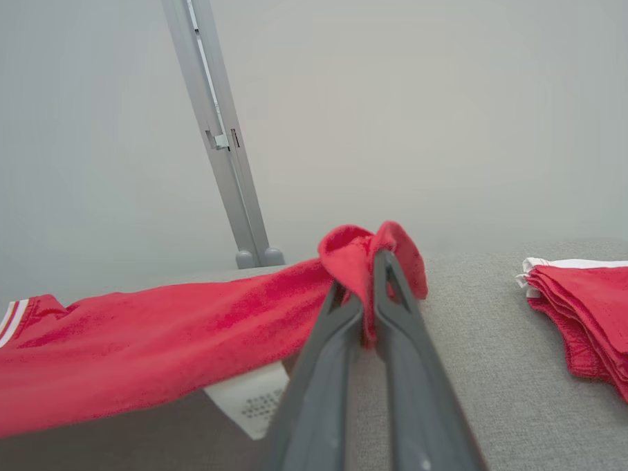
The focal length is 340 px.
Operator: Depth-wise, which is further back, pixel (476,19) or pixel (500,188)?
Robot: Pixel (500,188)
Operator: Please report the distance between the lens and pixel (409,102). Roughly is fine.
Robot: Approx. 0.61 m
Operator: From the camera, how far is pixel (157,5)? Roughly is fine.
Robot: Approx. 0.59 m
